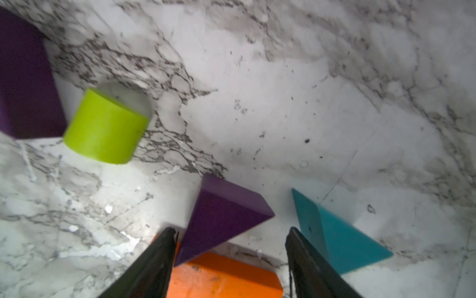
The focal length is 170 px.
Someone behind the camera is looking at the lime-green stub. Which way should they turn their head to see the purple triangle seen at x=221, y=214, left or right?
(a) left
(b) right
(b) right
If the lime-green stub must end up exactly halfway across the photo, which way does it travel, left or right?
(a) right
(b) left
(a) right
Does nudging the purple triangle seen at x=221, y=214 on its left side, as the camera sees it, move it farther or closer, relative to the teal triangle seen at x=335, y=237?
(a) closer
(b) farther
(a) closer
If a horizontal line swept down the image from its top edge, which would it touch first, the teal triangle seen at x=335, y=237 or the lime-green stub?
(a) the teal triangle
(b) the lime-green stub
(b) the lime-green stub
If the teal triangle seen at x=335, y=237's image x-coordinate (increasing rightward) were mistakenly reported using the short orange block seen at x=226, y=276's, would the value be too small or too large?
(a) too small
(b) too large
(a) too small
With y growing downward, would a filter keeping objects whose y is greater than the y of the lime-green stub keep the teal triangle seen at x=335, y=237?
(a) no
(b) yes
(b) yes
